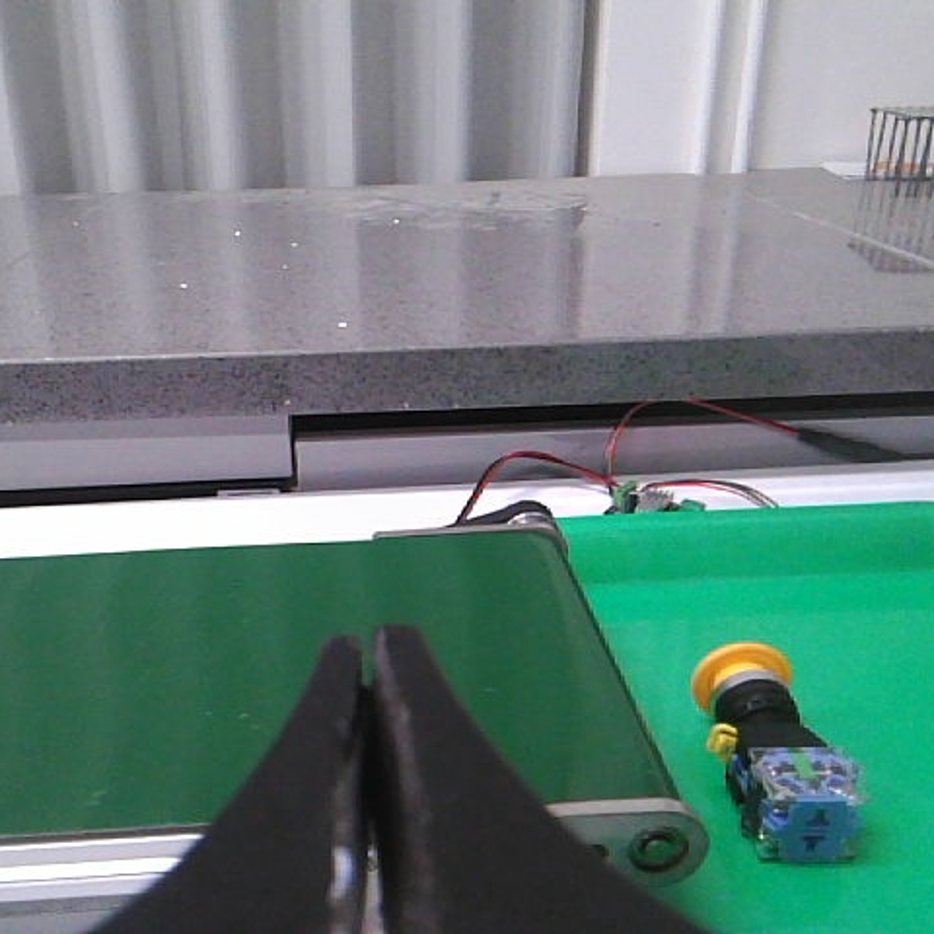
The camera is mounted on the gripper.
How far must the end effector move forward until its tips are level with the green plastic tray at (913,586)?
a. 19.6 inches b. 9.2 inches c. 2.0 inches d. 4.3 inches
b
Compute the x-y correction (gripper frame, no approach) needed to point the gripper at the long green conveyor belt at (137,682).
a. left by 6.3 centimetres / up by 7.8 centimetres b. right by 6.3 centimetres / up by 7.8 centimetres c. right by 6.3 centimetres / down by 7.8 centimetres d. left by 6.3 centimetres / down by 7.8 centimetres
d
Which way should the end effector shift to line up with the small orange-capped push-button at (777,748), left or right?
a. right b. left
a
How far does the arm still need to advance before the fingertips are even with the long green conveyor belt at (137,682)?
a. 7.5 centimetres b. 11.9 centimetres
b
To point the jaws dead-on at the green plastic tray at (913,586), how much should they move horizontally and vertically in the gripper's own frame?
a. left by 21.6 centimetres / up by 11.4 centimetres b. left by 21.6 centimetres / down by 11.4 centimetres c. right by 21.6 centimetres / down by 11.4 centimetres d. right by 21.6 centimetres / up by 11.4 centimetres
c
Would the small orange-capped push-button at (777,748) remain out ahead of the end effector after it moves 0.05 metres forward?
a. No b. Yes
b
